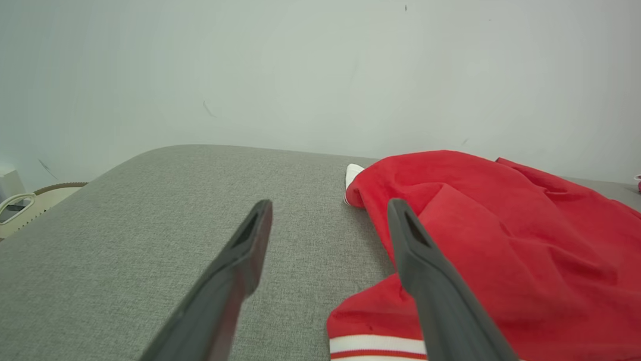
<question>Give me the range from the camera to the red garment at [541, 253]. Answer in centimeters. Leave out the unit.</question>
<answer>20</answer>
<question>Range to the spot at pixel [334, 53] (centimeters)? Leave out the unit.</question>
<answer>55</answer>
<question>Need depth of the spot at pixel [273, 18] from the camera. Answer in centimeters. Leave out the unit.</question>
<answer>53</answer>
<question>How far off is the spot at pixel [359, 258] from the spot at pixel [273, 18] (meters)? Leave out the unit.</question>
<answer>0.48</answer>
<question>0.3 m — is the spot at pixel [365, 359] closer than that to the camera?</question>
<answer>yes</answer>
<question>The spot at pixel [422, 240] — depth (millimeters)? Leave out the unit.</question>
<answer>85</answer>
